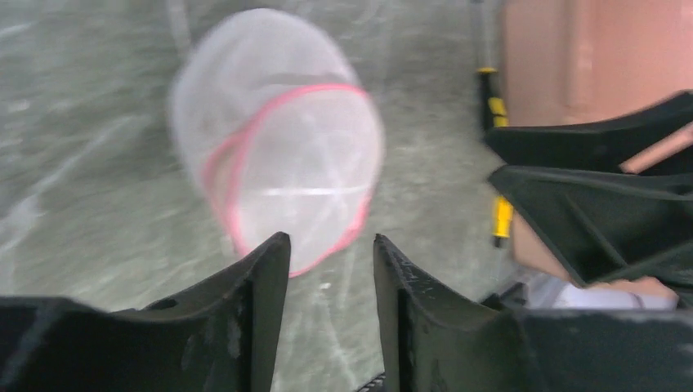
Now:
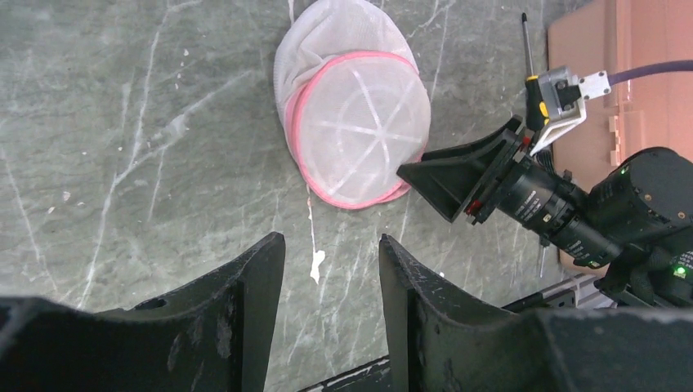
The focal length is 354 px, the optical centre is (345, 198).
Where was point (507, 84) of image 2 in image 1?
[459, 78]
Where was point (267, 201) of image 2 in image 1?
[177, 279]
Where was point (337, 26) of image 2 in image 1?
[243, 50]
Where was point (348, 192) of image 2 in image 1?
hidden
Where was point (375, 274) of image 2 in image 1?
[322, 325]
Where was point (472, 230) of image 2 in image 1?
[426, 248]
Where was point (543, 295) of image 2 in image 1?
[499, 295]
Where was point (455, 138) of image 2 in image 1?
[404, 152]
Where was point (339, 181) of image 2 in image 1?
hidden
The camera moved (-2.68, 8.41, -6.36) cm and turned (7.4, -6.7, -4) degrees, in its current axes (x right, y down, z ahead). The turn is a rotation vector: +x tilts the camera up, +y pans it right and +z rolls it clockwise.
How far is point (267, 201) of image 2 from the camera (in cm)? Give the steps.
Same point in image 1: (177, 279)
Lens distortion: small
Without the rotation = (177, 279) rotated by (-7.4, 6.7, 4) degrees = (214, 313)
Shift in y = 313 - 201 = 112 px
Pixels from centre = 313 - 198 = 115 px
Depth = (focal length * move down - pixels from centre * move ahead) / shift = (354 * 8.41 - 115 * (-6.36)) / 112 = (2977.14 - (-731.4)) / 112 = 3708.54 / 112 = 33.1 cm
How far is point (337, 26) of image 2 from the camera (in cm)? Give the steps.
Same point in image 1: (243, 50)
Lens distortion: small
Without the rotation = (243, 50) rotated by (-7.4, 6.7, 4) degrees = (298, 99)
Shift in y = 99 - 26 = 73 px
Pixels from centre = 99 - 198 = -99 px
Depth = (focal length * move down - pixels from centre * move ahead) / shift = (354 * 8.41 - (-99) * (-6.36)) / 73 = (2977.14 - 629.64) / 73 = 2347.5 / 73 = 32.2 cm
